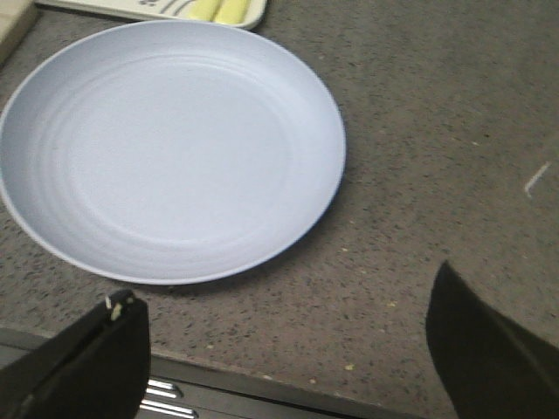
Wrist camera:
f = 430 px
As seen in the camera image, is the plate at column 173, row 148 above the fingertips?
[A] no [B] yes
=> B
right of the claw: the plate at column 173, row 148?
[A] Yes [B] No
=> B
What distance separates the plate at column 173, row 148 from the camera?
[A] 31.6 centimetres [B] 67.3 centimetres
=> A
